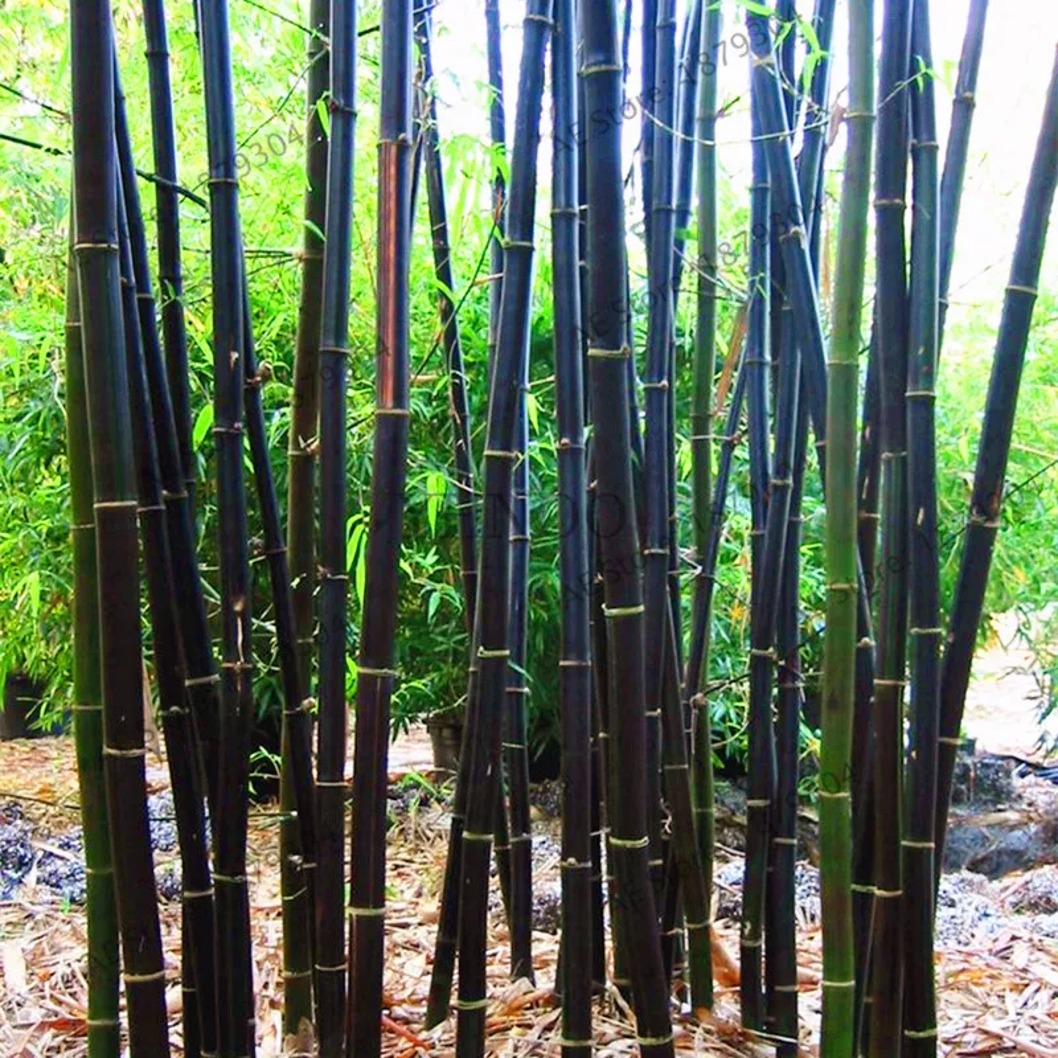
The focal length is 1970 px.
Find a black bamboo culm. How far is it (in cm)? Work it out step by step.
Pixel: (759, 587)
Edges: (759, 1030), (766, 72)
Size in the image = sqrt((766 - 759)^2 + (1030 - 72)^2) = 958 px
True size: about 233.4 cm
Distance from the camera = focal length * true size / size in the image = 1970 * 233.4 / 958 = 480.0 cm
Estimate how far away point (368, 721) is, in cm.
420.2
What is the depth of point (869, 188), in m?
4.123
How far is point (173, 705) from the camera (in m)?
4.280
